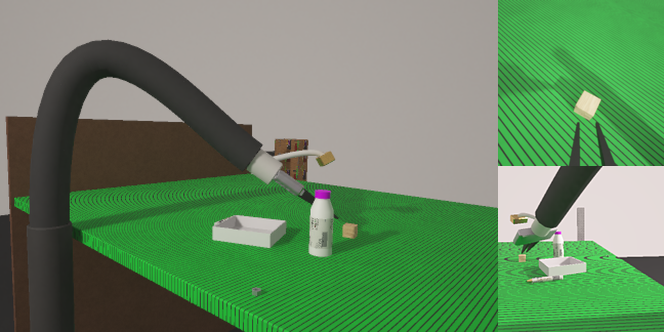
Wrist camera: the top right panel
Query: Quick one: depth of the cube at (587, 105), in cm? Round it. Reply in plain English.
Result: 14 cm or so.
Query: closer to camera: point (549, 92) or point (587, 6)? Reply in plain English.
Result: Should be point (549, 92).
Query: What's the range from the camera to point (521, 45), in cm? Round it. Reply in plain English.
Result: It's about 22 cm away.
